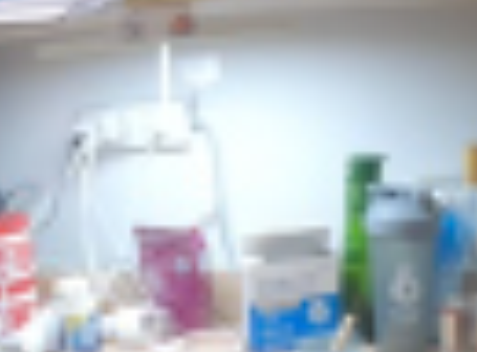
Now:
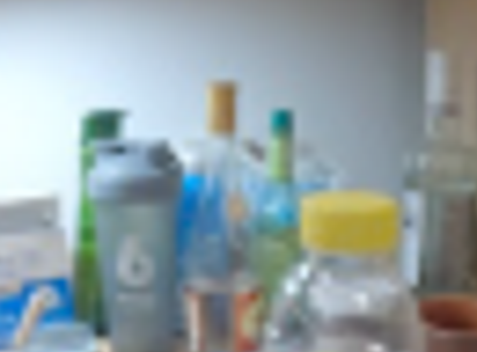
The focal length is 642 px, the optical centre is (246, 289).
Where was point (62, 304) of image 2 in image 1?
[332, 315]
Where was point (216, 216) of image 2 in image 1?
[467, 249]
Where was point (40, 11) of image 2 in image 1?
[285, 59]
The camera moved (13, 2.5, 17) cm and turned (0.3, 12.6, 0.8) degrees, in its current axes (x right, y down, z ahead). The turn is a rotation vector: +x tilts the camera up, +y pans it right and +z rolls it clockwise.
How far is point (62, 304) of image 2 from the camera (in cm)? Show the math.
Match in image 1: (332, 315)
Lens distortion: too large to triangulate
Estimated depth ≈ 70.2 cm
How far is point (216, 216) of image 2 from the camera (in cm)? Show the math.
Match in image 1: (467, 249)
Lens distortion: too large to triangulate
Estimated depth ≈ 61.8 cm
